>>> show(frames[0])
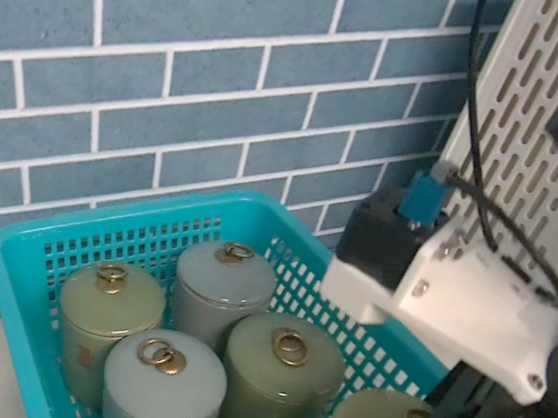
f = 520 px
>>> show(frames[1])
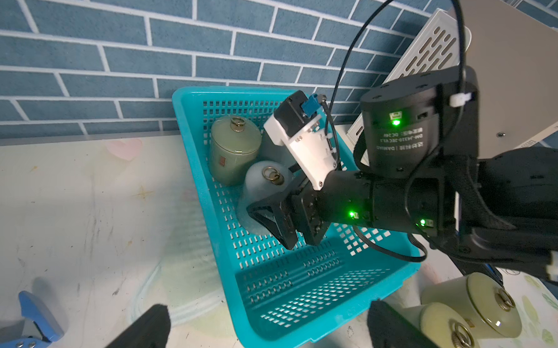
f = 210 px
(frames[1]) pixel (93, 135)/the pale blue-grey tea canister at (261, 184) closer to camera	pale blue-grey tea canister at (261, 184)
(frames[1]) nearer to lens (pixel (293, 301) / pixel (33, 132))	pixel (293, 301)
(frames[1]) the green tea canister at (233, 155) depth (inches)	12.6
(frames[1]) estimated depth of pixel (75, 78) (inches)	11.9
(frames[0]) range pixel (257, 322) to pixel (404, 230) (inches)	7.1
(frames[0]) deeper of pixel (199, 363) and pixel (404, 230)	pixel (199, 363)
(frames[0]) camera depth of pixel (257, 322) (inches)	15.3
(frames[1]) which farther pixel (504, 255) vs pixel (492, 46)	pixel (492, 46)
